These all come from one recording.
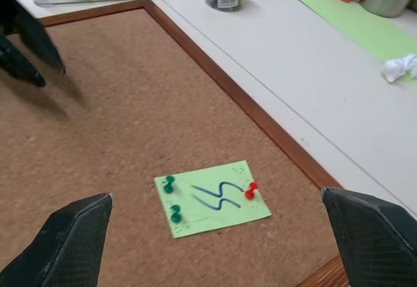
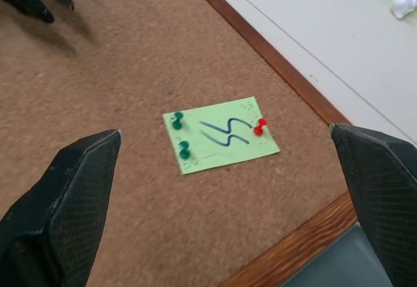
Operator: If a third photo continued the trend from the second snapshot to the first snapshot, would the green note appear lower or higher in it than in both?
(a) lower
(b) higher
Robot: (a)
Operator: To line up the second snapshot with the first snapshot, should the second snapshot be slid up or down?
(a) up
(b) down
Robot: (b)
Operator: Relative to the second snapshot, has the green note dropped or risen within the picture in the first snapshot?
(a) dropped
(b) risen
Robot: (a)
